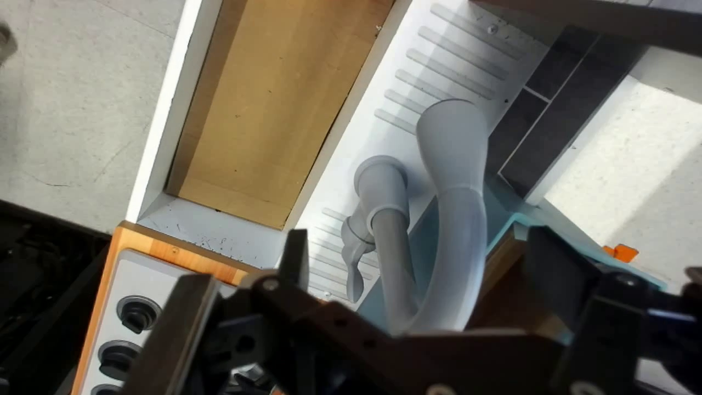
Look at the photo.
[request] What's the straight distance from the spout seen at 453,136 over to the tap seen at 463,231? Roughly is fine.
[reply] 6 centimeters
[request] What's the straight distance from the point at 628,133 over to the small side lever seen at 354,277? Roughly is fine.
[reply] 83 centimeters
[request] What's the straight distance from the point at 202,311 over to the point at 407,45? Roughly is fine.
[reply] 29 centimeters
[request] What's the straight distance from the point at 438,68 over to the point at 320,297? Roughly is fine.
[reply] 27 centimeters
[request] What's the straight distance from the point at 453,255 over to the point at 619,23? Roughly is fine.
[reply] 11 centimeters
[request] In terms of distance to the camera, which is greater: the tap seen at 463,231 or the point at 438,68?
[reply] The point at 438,68
